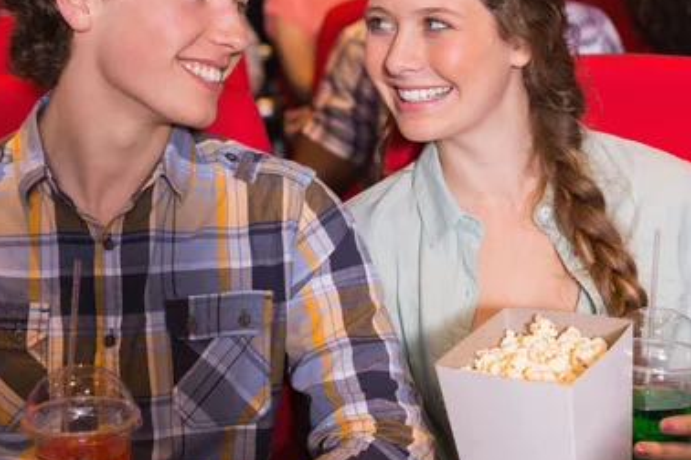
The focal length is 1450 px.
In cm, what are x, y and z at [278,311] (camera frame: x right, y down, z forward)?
(-7, 9, 162)

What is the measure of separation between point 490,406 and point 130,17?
0.65 metres

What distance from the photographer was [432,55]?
70.9 inches

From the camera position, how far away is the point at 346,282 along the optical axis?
5.24 feet

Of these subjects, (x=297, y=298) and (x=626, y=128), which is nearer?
(x=297, y=298)

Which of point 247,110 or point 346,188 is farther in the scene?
point 346,188

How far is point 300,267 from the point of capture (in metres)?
1.61

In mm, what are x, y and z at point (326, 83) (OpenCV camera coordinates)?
(-36, -280, 2748)

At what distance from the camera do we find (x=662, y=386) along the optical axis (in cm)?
144

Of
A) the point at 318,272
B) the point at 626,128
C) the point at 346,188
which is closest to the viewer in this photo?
the point at 318,272

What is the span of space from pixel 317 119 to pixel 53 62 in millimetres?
1101

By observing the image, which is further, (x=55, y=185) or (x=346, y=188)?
(x=346, y=188)

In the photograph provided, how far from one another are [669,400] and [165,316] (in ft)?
1.82

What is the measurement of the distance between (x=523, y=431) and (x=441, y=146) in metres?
0.70

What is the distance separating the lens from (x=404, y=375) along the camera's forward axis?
1.58 m

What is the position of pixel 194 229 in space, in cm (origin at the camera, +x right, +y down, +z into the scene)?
(-17, 0, 163)

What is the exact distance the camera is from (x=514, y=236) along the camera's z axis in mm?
1847

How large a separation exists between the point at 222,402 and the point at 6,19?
1.01m

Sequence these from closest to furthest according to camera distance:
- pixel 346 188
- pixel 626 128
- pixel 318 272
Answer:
pixel 318 272
pixel 626 128
pixel 346 188

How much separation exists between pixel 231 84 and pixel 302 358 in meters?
0.50

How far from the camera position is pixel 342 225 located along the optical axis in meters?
1.63

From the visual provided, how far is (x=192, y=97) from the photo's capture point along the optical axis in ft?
5.20

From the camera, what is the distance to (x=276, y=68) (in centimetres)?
413
